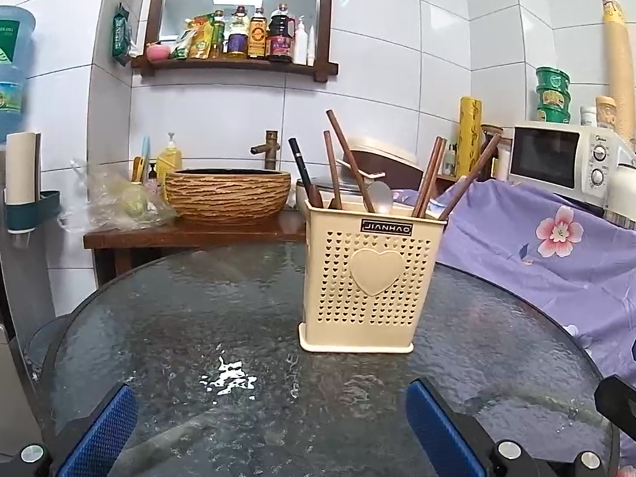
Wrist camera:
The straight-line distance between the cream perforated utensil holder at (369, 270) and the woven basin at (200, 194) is 62.7 centimetres.
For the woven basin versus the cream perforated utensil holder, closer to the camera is the cream perforated utensil holder.
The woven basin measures 14.1 centimetres across.
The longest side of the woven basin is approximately 34.4 centimetres.
